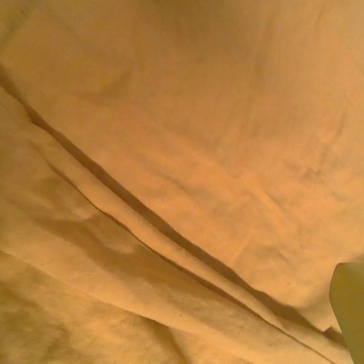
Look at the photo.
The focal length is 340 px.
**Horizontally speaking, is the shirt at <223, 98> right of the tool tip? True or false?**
true

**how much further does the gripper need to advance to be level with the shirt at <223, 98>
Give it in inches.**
4.3 inches

